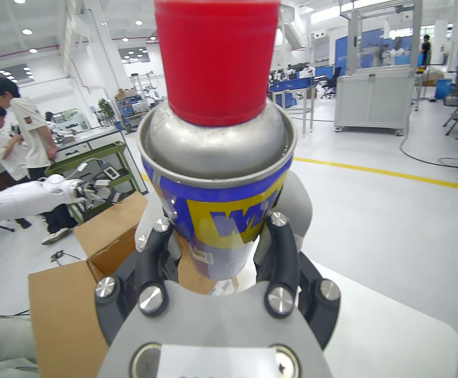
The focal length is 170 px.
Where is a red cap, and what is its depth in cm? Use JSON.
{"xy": [217, 46], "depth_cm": 4.3}
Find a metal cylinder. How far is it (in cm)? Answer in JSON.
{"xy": [217, 181], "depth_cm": 5.6}
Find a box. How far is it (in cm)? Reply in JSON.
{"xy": [70, 344], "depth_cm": 23.3}
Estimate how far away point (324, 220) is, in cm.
135.2
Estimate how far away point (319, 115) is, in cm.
377.9
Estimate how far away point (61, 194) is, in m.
0.541
